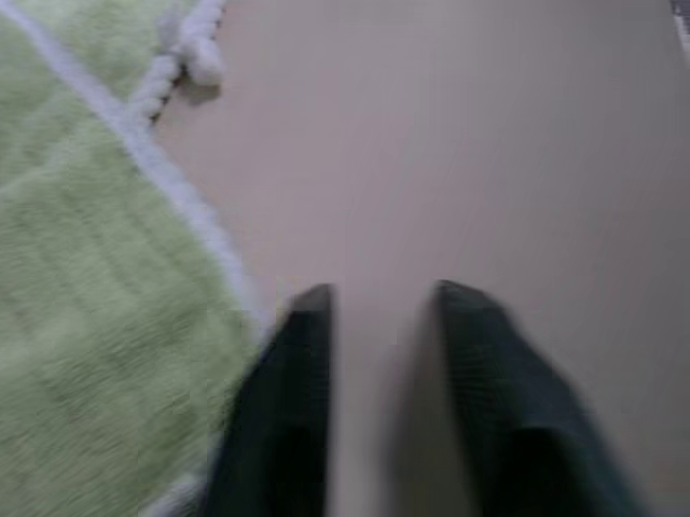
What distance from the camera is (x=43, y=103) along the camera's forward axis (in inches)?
5.29

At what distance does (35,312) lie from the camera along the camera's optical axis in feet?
0.332

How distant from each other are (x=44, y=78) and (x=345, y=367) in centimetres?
14.3

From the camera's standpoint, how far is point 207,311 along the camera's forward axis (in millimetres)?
97

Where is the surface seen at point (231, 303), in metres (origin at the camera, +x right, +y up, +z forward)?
(-0.027, -0.010, 0.098)

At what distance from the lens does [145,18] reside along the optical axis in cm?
15.9

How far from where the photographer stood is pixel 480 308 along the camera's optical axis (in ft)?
0.256

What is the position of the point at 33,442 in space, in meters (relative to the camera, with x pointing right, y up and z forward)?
(-0.065, -0.038, 0.087)

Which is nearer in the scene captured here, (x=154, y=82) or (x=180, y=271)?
(x=180, y=271)

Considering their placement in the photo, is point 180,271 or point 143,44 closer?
point 180,271

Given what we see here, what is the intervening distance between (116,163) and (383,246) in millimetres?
84

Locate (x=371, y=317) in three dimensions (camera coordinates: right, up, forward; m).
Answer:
(0.006, -0.013, 0.095)

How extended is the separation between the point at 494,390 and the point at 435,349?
0.027 m

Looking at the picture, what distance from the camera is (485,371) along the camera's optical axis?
0.067 m

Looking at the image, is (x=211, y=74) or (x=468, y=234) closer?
(x=468, y=234)

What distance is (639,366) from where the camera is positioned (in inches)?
3.23

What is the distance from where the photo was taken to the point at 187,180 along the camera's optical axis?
11.9 cm

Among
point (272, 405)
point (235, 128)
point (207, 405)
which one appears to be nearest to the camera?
point (272, 405)

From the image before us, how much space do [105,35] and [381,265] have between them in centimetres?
14.1

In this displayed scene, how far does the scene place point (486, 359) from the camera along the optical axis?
6.8 centimetres

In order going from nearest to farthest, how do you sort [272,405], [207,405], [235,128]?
[272,405] → [207,405] → [235,128]

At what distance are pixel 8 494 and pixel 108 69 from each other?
0.131 meters

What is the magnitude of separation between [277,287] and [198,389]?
0.092 feet
